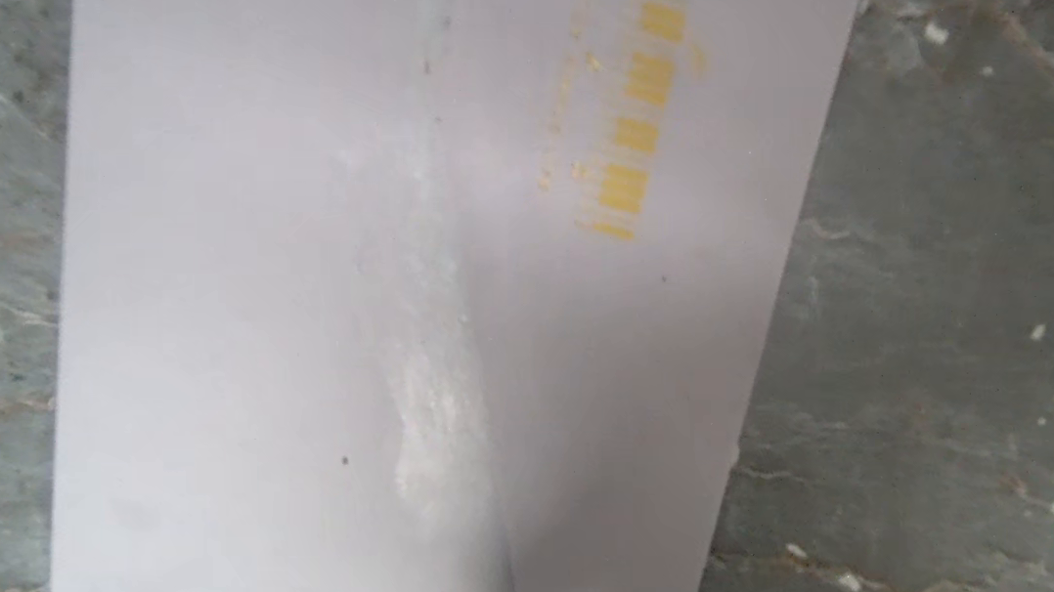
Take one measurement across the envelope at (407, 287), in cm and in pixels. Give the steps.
Physical span ≈ 11.1 cm
Endpoints: (62, 273), (774, 302)
Span in the image = √((774 − 62)² + (302 − 273)²) = 713 px
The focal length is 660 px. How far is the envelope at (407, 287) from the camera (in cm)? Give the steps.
Distance = focal length × physical span / span in the image = 660 × 11.1 / 713 = 10.3 cm
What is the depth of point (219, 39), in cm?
9.6
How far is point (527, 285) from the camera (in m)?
0.10
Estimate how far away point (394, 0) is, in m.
0.10
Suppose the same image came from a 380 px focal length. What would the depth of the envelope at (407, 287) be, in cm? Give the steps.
Distance = focal length × physical span / span in the image = 380 × 11.1 / 713 = 5.9 cm
